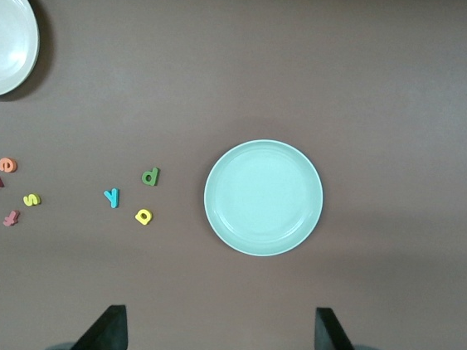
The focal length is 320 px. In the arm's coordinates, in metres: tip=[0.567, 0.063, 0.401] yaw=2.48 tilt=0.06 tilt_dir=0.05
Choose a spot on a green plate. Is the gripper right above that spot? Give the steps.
Green plate: pixel (264, 187)
Spot straight below the gripper: (246, 196)
Gap right in the image: about 0.031 m
Gap up in the image: about 0.015 m
Image right, in the arm's axes = (cos(yaw), sin(yaw)) = (cos(2.48), sin(2.48)) = (-0.789, 0.614)
Image up, in the arm's axes = (-sin(yaw), cos(yaw)) = (-0.614, -0.789)
Move = gap right * image right + gap up * image up = 0.031 * (-0.789, 0.614) + 0.015 * (-0.614, -0.789) = (-0.034, 0.007) m
New position = tip + move = (0.567, 0.063) + (-0.034, 0.007) = (0.533, 0.070) m
Distance to move = sqrt((-0.034)^2 + 0.007^2) = 0.035 m
Lined up (within 0.02 m)? 0.035 >= 0.02, so no
